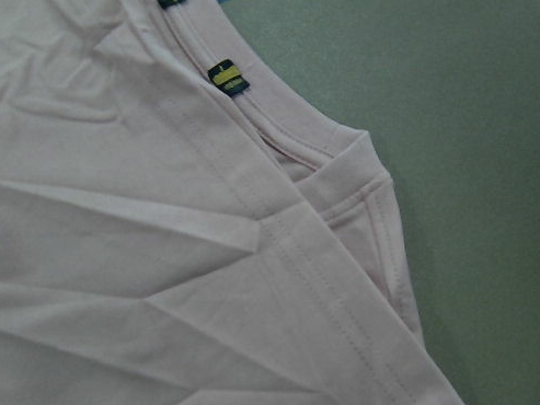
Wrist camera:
[request] With columns numbered from the left edge, is the column shift that would bring the hem at pixel <387, 346> to the centre positive or negative?
[reply] negative
[request] To wedge a folded napkin into the gap between the hem at pixel <387, 346> and the small dark sleeve tag at pixel <228, 80>, which side of the hem at pixel <387, 346> should it go against, from the camera's view: left or right?
[reply] left
